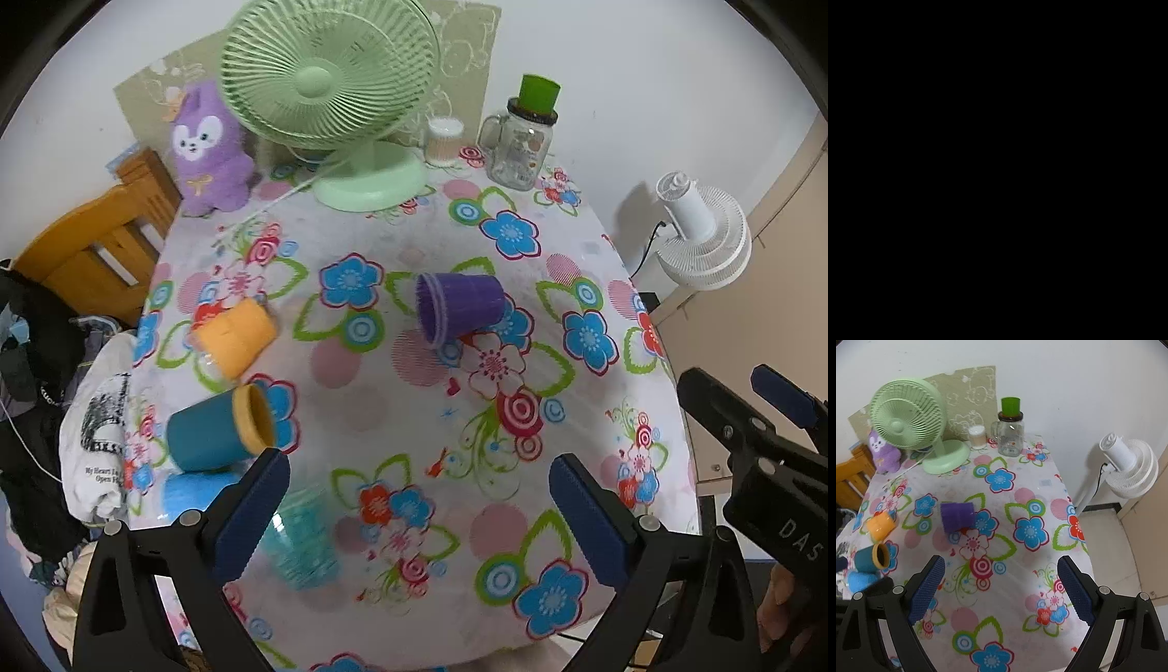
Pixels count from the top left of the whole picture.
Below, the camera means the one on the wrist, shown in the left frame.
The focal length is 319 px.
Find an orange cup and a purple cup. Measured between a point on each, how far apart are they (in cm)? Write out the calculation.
Orange cup: pixel (236, 336), depth ≈ 26.6 cm
Purple cup: pixel (458, 311), depth ≈ 27.7 cm
Gap in the image plane ≈ 20.9 cm
Depth gap = 27.7 - 26.6 = 1.1 cm
Straight-line distance = √(gap in the image plane² + depth gap²) = √(20.9² + 1.1²) = 20.9 cm
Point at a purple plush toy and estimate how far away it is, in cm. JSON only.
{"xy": [210, 150], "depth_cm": 30.1}
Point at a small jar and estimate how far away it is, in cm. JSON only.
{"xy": [443, 142], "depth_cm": 40.0}
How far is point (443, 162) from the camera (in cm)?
44.0
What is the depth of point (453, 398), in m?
0.309
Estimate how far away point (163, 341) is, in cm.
31.7
